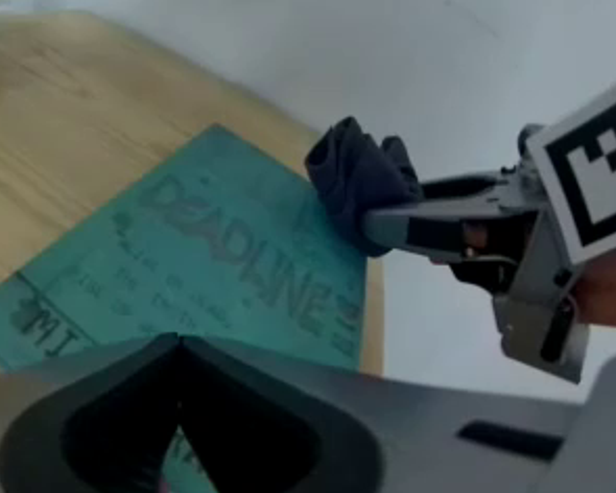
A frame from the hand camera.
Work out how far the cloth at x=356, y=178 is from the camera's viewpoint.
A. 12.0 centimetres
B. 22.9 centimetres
B. 22.9 centimetres
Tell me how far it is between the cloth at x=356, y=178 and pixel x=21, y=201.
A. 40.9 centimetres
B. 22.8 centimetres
B. 22.8 centimetres
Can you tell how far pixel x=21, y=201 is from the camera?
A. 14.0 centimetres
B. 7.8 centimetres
A. 14.0 centimetres
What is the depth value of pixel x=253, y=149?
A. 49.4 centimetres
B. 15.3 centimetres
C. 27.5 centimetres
C. 27.5 centimetres
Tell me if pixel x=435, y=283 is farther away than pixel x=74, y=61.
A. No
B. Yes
B. Yes
